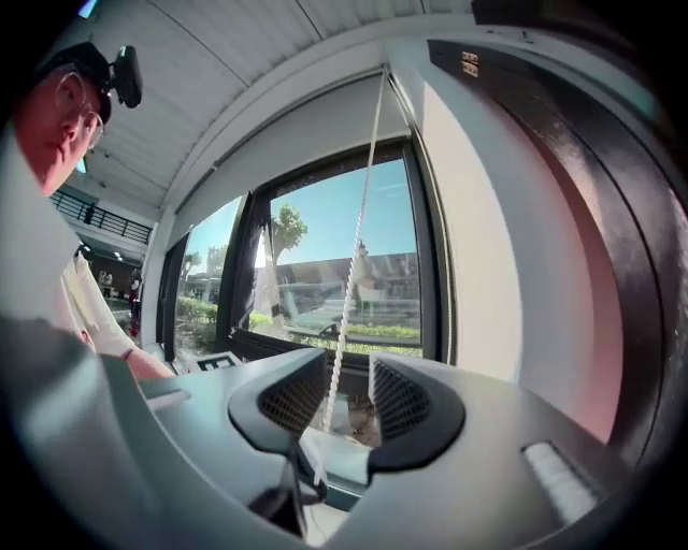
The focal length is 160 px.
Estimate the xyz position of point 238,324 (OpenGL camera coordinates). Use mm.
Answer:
(-524, -254, -651)

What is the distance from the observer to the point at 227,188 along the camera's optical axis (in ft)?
2.864

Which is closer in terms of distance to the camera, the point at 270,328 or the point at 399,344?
the point at 399,344

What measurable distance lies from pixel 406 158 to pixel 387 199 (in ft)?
0.504

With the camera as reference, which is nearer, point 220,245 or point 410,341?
point 410,341

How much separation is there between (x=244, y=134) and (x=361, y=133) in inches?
45.27

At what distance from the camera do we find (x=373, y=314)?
1.541 ft

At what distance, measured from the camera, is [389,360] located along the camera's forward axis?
0.087 metres

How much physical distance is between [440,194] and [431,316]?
30.3 centimetres

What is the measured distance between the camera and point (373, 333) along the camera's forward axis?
0.454 meters

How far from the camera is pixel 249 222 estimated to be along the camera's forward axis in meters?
0.740

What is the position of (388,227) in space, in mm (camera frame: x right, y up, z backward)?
(129, 146, -523)

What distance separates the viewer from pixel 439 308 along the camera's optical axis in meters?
0.347

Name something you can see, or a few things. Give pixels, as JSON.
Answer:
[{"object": "chain", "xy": [350, 284]}]

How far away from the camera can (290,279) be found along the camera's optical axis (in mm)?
615

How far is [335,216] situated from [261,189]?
1.535 ft

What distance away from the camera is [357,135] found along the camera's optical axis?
503 mm

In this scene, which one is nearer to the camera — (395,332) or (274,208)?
(395,332)
